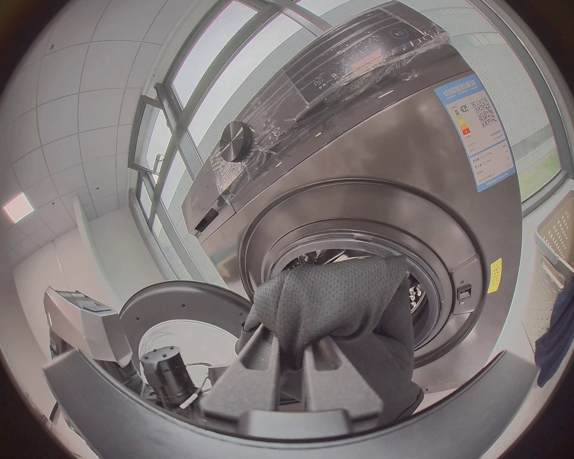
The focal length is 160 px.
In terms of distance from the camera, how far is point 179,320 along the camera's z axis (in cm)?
26.5

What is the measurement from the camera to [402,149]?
118 millimetres

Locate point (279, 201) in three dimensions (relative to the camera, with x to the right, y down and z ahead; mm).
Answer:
(-12, -38, 213)

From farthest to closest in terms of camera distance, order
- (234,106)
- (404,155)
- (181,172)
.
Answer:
(181,172) → (234,106) → (404,155)

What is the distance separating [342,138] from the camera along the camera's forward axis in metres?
0.140

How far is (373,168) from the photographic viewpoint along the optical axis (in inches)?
5.50

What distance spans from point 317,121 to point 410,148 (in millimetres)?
97

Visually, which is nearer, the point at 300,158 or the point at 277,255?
the point at 300,158

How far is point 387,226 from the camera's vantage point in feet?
0.533

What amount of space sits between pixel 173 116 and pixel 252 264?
1982 mm

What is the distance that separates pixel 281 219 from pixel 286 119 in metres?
0.134

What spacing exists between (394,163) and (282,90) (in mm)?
149

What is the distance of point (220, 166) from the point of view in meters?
0.233

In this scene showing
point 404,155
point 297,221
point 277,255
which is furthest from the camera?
point 277,255

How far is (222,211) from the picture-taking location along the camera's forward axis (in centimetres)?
27.2

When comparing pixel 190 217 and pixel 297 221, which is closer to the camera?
pixel 297 221

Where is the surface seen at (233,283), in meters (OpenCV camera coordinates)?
(-0.142, 0.142, 0.377)

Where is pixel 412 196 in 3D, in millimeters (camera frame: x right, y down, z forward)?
(129, -34, 132)

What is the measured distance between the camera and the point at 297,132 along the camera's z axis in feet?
0.509

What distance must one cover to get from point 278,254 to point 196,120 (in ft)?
5.565

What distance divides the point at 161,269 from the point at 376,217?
4165 mm

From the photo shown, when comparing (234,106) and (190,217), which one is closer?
(190,217)

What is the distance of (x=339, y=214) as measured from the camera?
0.186m
